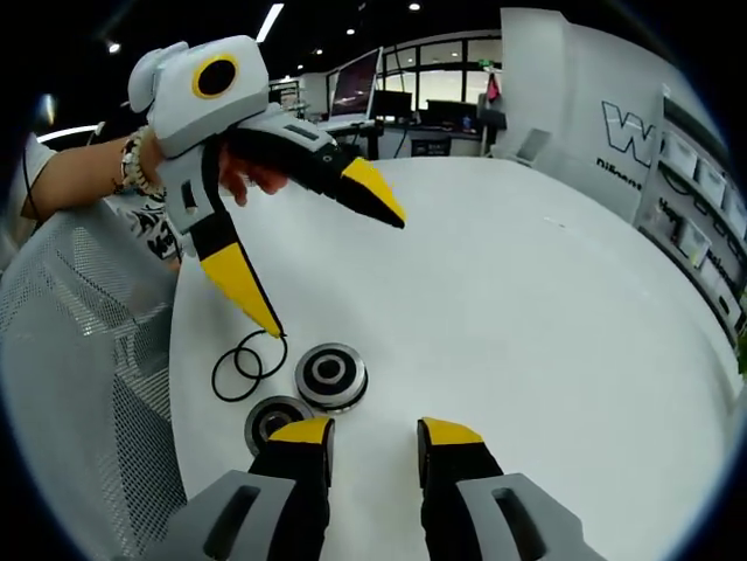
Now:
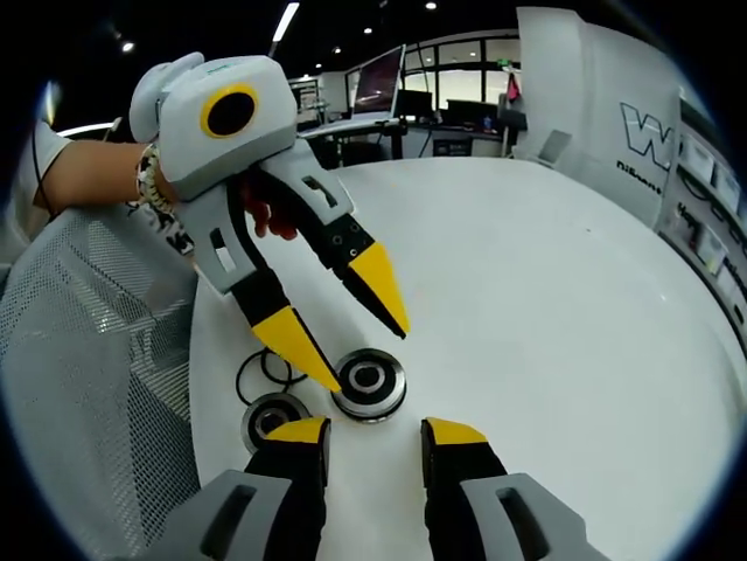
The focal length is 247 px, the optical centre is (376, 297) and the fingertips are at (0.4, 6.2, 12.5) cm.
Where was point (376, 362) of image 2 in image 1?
[338, 356]
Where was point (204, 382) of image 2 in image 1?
[183, 380]
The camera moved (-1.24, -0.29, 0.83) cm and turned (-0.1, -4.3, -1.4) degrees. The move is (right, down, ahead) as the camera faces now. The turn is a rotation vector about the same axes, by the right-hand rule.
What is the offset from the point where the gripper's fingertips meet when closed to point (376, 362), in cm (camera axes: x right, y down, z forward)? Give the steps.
In image 1: (338, 356)
Lens distortion: small
With the camera's turn undone = (338, 356) rotated by (0.1, 4.3, 1.4) degrees = (355, 354)
Disparity in x = 355 - 376 = -21 px
Pixels from centre = 355 - 376 = -21 px
Depth = (focal length · move right - pixels from centre · move ahead) / disparity = (247 · (-1.24) - (-21) · 0.83) / (-21) = (-306.28 - (-17.43)) / (-21) = -288.85 / (-21) = 13.8 cm
Right of the camera ≈ 0.0 cm
Down from the camera ≈ 3.8 cm
Offset = (right, down, depth) - fingertips = (0.0, 3.8, 13.8) - (0.4, 6.2, 12.5) = (-0.4, -2.4, 1.3) cm
Between the fingers? no
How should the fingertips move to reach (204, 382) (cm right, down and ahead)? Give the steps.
In image 1: (183, 380)
Lens distortion: too large to triangulate
Depth by eye ≈ 14.3 cm
Right of the camera ≈ -12.7 cm
Down from the camera ≈ 6.3 cm
Offset = (right, down, depth) - fingertips = (-12.7, 6.3, 14.3) - (0.4, 6.2, 12.5) = (-13.1, 0.1, 1.8) cm
Between the fingers? no
